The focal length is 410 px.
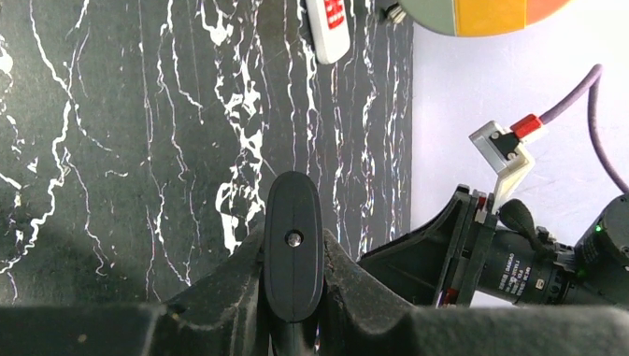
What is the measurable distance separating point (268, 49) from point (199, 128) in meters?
0.102

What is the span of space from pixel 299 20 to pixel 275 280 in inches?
12.34

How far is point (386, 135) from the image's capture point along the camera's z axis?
61.0 cm

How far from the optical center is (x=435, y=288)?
32.1 centimetres

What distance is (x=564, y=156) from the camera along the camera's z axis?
27.42 inches

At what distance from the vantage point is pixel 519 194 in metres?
0.736

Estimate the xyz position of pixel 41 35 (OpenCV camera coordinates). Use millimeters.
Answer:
(-115, -60, 165)

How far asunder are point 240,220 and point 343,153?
19.8 cm

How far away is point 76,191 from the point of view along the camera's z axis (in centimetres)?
18.2

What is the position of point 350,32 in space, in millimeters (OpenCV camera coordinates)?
(40, -166, 466)

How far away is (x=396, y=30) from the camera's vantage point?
0.629m

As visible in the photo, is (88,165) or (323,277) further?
(88,165)

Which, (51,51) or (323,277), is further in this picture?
(51,51)

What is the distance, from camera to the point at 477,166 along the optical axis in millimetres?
763

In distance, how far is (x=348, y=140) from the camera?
47.3 centimetres

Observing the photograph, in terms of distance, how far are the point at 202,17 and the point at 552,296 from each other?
314mm
